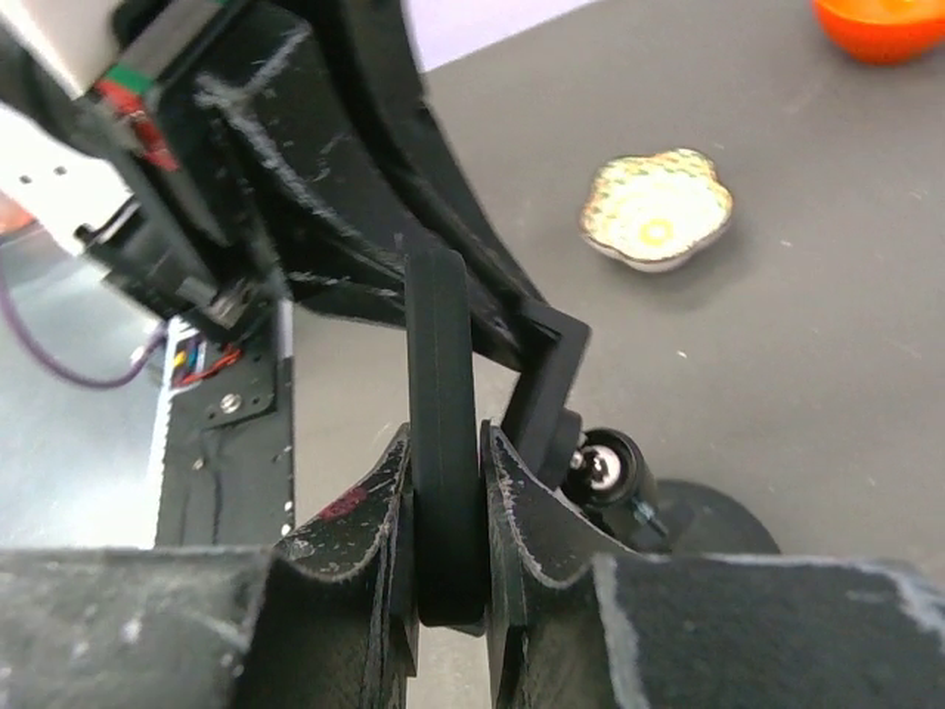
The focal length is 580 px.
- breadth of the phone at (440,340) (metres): 0.012
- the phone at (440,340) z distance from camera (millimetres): 108
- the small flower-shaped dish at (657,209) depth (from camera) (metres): 0.417
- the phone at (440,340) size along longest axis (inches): 2.8
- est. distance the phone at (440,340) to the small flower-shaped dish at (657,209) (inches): 14.0
